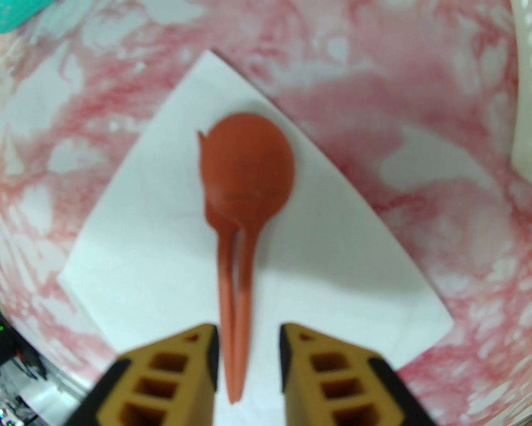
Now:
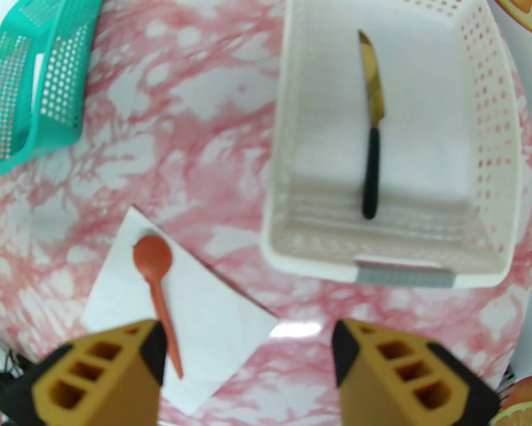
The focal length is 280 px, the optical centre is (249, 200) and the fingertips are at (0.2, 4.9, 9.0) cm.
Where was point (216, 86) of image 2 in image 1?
out of view
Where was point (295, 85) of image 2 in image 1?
out of view
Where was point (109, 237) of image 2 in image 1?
[138, 119]
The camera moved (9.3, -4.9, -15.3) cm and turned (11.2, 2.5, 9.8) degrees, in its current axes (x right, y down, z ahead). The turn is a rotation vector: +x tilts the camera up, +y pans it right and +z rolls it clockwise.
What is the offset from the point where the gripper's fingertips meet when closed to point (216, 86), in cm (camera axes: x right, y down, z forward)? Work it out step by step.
Match in image 1: out of view, so can't triangulate
Depth ≈ 26.5 cm
Right of the camera ≈ -3.4 cm
Down from the camera ≈ -11.6 cm
Offset = (right, down, depth) − fingertips = (-3.4, -11.6, 26.5) − (0.2, 4.9, 9.0) = (-3.6, -16.5, 17.5) cm
Between the fingers? no
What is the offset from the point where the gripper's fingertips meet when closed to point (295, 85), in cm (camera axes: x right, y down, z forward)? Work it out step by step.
Match in image 1: out of view, so can't triangulate
Depth ≈ 22.3 cm
Right of the camera ≈ 3.9 cm
Down from the camera ≈ -9.9 cm
Offset = (right, down, depth) − fingertips = (3.9, -9.9, 22.3) − (0.2, 4.9, 9.0) = (3.7, -14.8, 13.3) cm
Between the fingers? no
